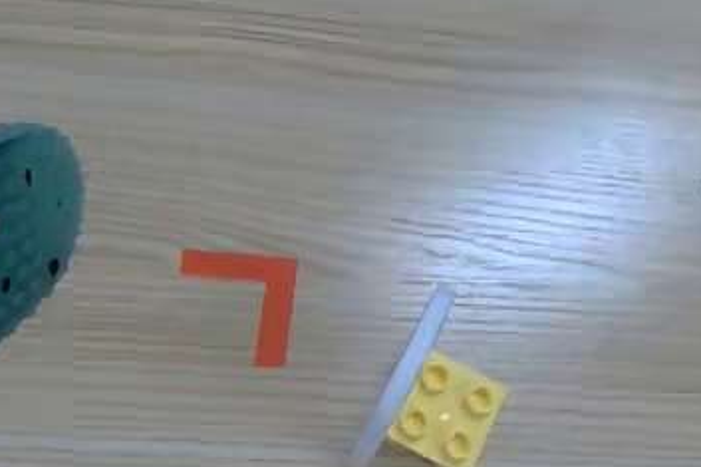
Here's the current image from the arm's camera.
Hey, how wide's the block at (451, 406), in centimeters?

roughly 2.9 cm

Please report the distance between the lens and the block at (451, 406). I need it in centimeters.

Maybe 25.7 cm.

